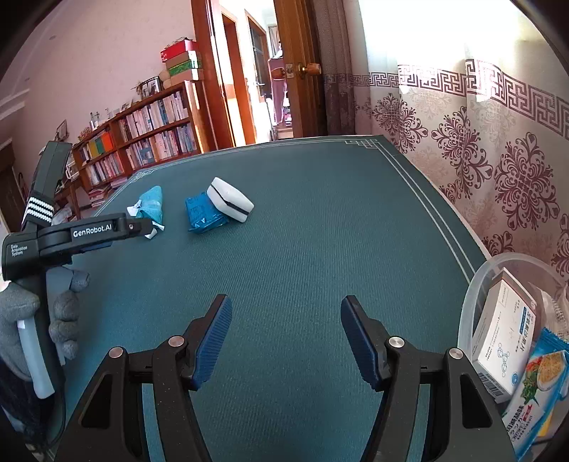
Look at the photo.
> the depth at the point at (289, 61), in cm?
about 55.9 cm
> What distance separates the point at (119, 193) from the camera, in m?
about 0.482 m
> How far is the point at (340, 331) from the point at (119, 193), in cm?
about 64.2 cm
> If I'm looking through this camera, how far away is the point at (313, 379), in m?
about 0.128 m
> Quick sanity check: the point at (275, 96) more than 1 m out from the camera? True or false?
true
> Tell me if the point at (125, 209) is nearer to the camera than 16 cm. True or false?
false
